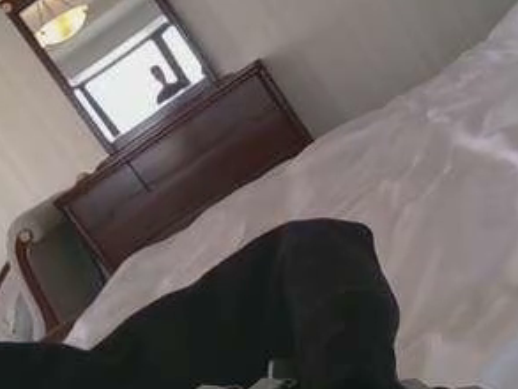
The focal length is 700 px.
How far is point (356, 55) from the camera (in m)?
3.557
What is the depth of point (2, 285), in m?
3.642
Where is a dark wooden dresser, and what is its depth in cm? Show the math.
Position in the image: (228, 133)
Edge pixels: (80, 230), (283, 98)
Apparent size = √((283 − 80)² + (230 − 98)²) = 242 px
True size ≈ 112.5 cm
Distance = focal length × true size ÷ apparent size = 700 × 112.5 ÷ 242 = 325.4 cm
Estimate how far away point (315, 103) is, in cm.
360.7
